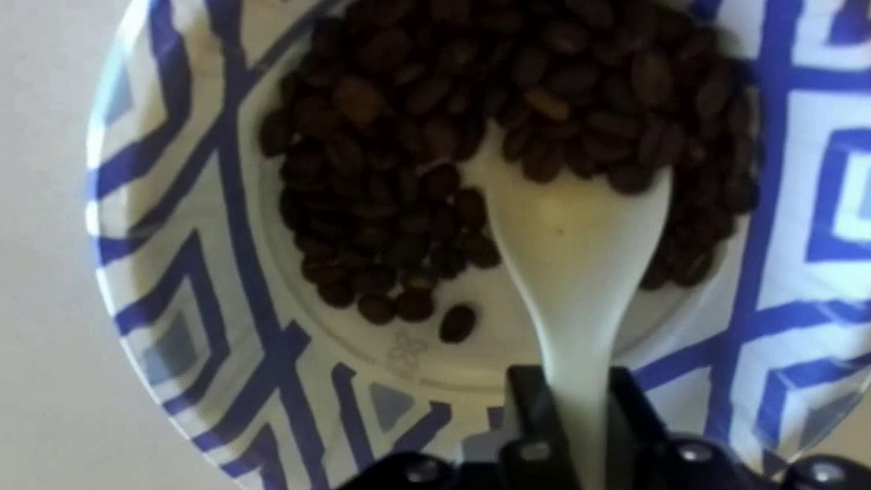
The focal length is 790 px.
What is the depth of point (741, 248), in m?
0.175
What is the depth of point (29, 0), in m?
0.151
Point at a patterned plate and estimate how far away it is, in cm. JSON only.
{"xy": [169, 215], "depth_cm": 14.6}
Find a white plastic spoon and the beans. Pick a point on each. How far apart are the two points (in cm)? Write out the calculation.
White plastic spoon: pixel (585, 241), depth ≈ 16.3 cm
Beans: pixel (395, 139), depth ≈ 16.3 cm
Difference across the image ≈ 4.5 cm
Depth difference = 16.3 − 16.3 = 0.0 cm
Straight-line distance = √(difference across the image² + depth difference²) = √(4.5² + 0.0²) = 4.5 cm
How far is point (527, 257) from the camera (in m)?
0.164
